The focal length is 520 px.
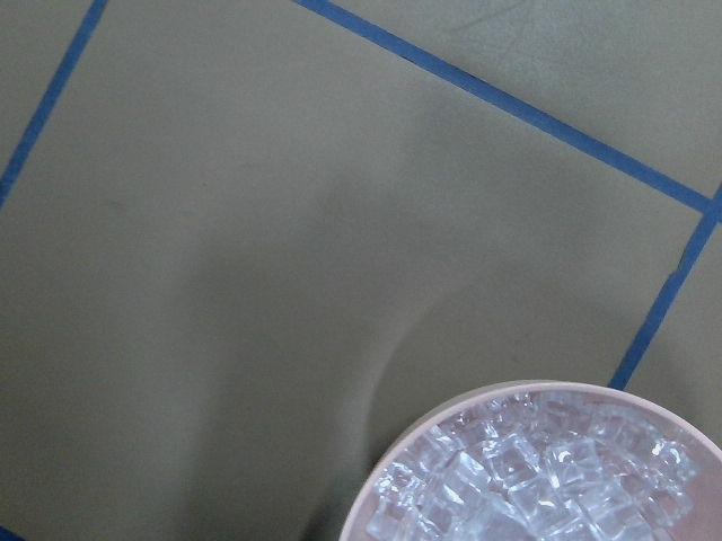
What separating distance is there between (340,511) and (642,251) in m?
0.250

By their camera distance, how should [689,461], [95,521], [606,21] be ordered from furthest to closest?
[95,521] → [606,21] → [689,461]

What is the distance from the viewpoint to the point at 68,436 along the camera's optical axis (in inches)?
13.42

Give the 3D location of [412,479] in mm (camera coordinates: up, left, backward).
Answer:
(-114, -27, -282)

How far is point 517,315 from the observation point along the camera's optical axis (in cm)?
32.7

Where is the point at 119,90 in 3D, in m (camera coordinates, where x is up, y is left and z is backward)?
(0.114, 0.156, -0.333)

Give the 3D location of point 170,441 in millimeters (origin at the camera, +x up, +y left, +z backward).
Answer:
(-112, 124, -338)

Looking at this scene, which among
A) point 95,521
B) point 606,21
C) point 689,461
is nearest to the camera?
point 689,461

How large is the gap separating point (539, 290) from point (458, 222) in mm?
66

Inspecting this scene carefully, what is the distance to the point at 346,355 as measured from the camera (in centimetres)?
33.1

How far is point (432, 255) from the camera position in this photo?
32.8 centimetres

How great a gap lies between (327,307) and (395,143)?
0.111 meters

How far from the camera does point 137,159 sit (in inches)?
13.15

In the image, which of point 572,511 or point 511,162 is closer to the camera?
point 572,511

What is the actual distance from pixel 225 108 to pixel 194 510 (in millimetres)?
259

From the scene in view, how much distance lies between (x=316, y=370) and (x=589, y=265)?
18.3cm

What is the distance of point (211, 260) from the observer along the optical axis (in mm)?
334

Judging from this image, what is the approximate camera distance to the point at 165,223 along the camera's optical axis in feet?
1.097

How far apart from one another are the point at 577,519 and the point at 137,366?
0.275 metres

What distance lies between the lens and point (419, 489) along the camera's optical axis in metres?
0.283

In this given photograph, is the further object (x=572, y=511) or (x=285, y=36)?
(x=285, y=36)

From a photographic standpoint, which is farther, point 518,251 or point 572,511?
point 518,251

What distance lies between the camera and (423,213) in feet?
1.074
